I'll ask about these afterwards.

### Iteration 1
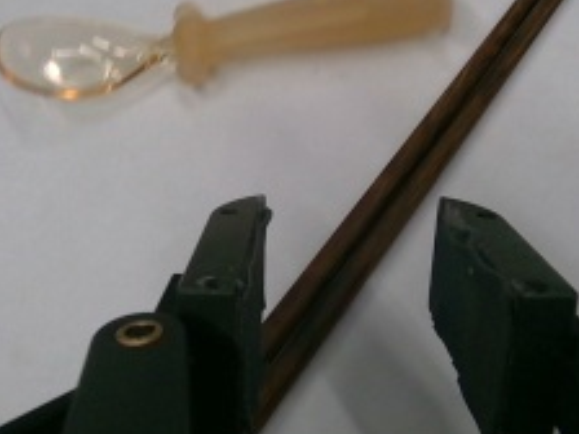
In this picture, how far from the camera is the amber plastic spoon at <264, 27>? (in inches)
6.2

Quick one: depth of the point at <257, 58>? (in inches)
6.6


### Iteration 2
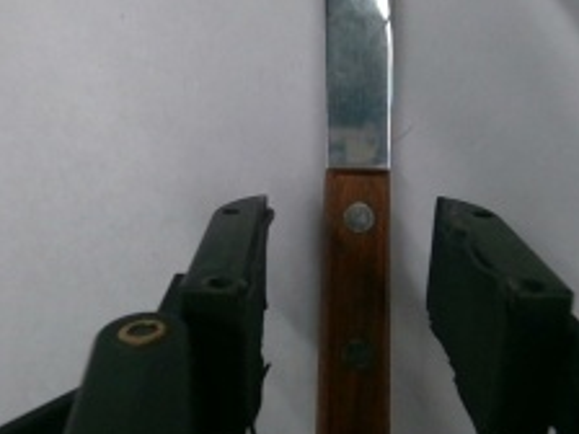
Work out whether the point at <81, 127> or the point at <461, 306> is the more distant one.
point at <81, 127>

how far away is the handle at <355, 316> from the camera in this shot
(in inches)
4.7

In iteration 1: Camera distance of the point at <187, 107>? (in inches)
6.4

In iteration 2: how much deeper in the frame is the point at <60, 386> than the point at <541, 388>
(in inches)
1.9

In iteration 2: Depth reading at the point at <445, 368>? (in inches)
4.8

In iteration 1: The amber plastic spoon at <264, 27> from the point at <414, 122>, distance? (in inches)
2.0

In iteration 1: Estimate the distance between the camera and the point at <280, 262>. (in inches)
5.5

